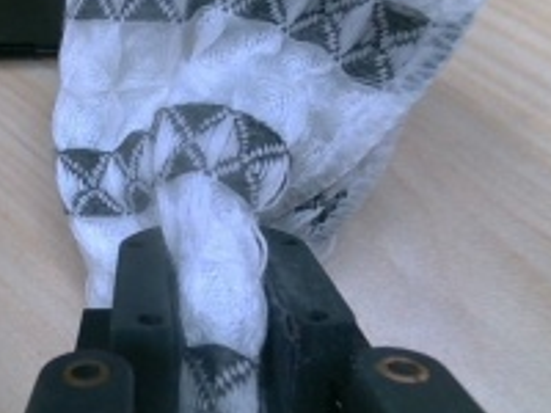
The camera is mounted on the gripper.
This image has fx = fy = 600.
Distance, pixel (455,4) to the white patterned cloth at (232,78)? Reply in plain English.
The distance from pixel (455,4) to the white patterned cloth at (232,78) is 3.4cm.
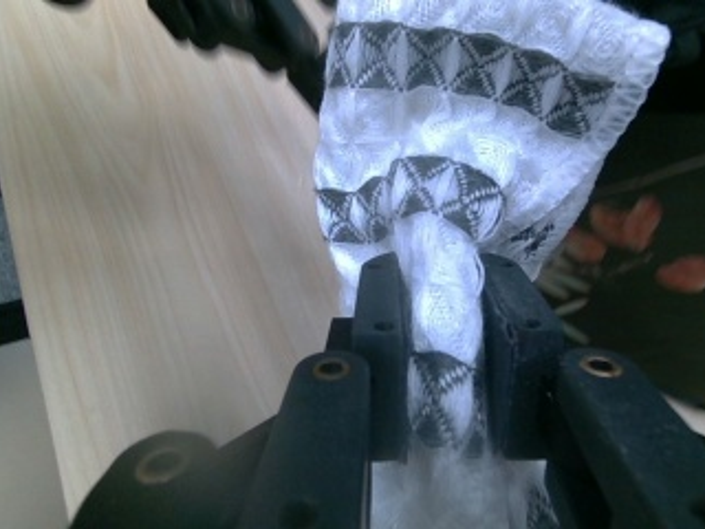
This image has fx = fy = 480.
Distance, the white cloth at (468,109) to pixel (300,65)? Reply in plain English.
The distance from the white cloth at (468,109) to pixel (300,65) is 8.6cm.
